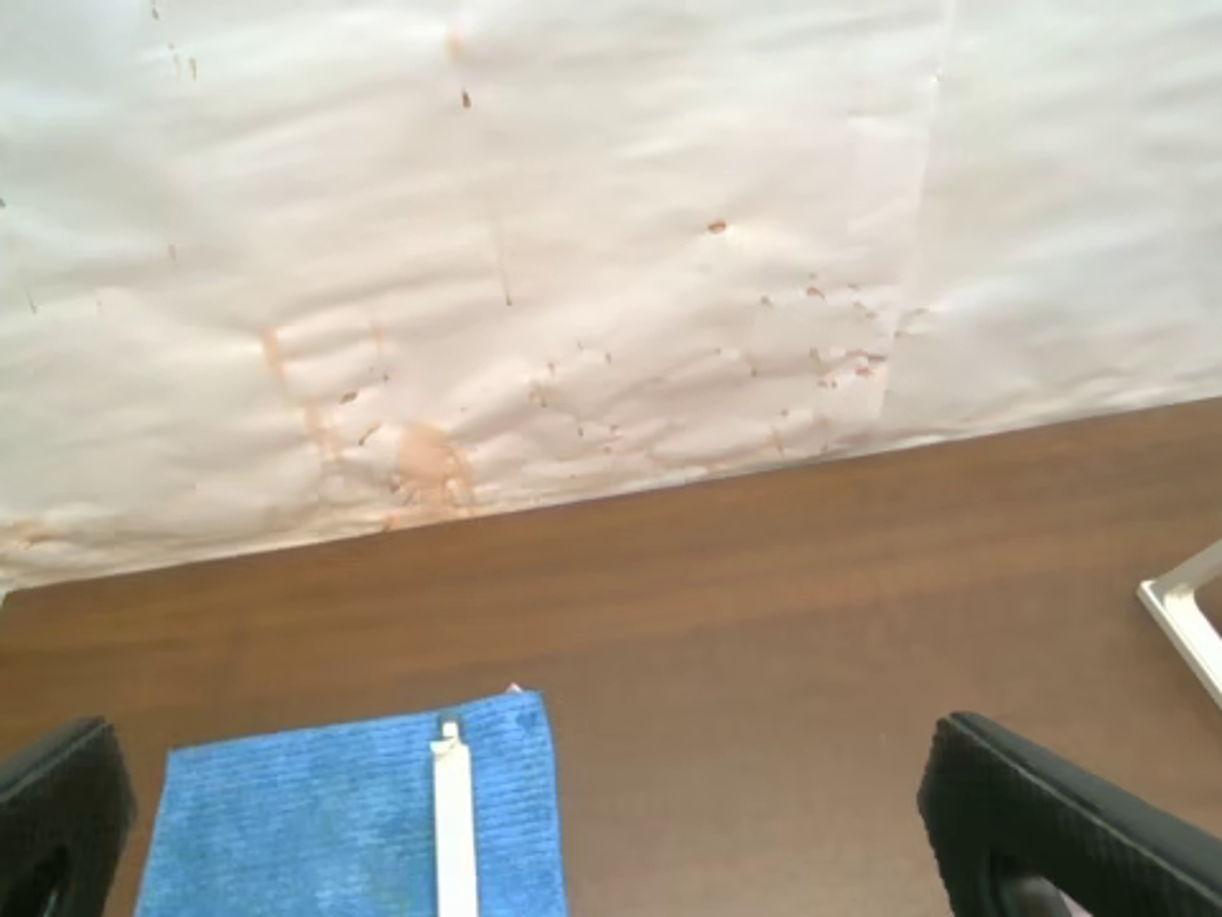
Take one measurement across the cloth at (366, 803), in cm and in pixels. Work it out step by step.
Real size ≈ 29.3 cm
Opposite edges: (161, 803), (556, 803)
Apparent size = 556 - 161 = 395 px
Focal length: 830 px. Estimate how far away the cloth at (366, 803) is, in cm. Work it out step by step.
Depth = focal length × real size / apparent size = 830 × 29.3 / 395 = 61.6 cm
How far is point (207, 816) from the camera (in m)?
0.599
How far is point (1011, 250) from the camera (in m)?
0.622
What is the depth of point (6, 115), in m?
0.497
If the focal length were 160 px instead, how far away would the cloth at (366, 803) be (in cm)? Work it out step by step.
Depth = focal length × real size / apparent size = 160 × 29.3 / 395 = 11.9 cm
